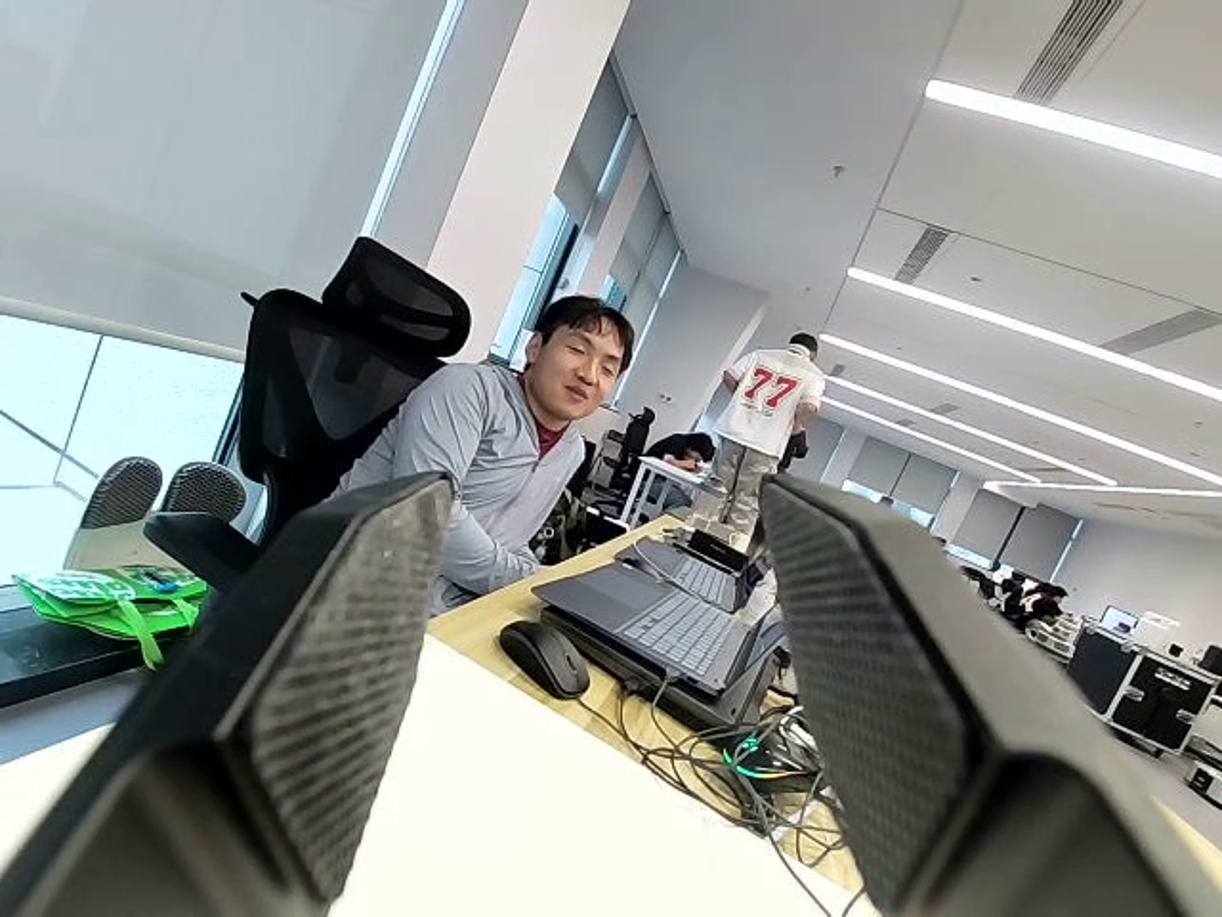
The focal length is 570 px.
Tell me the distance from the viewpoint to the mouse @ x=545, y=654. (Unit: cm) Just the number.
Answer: 58.2
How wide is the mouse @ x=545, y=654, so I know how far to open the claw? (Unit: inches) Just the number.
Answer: 2.2
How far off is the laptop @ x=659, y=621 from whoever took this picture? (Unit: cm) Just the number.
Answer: 77.9
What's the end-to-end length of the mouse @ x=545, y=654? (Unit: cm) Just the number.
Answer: 10.1
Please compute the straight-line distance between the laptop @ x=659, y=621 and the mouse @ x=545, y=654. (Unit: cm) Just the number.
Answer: 23.9
